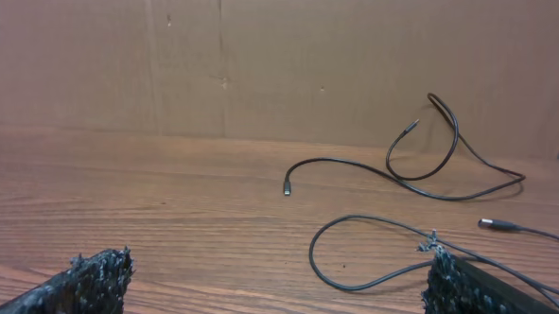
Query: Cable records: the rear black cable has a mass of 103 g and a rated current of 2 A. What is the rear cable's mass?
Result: The rear black cable has a mass of 103 g.
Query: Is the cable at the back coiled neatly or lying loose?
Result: Lying loose, in curves.
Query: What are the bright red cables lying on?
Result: The cables are black; they're on a wooden surface.
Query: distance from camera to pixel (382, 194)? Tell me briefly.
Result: About 0.462 meters.
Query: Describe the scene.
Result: Black cables lie loosely on a brown wooden surface in front of a plain brown wall. The cables curve across the right half of the view, with some plug ends visible. Dark, textured gripper fingers show at the bottom left and right.
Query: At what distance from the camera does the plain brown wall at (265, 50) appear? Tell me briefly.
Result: 0.566 meters.
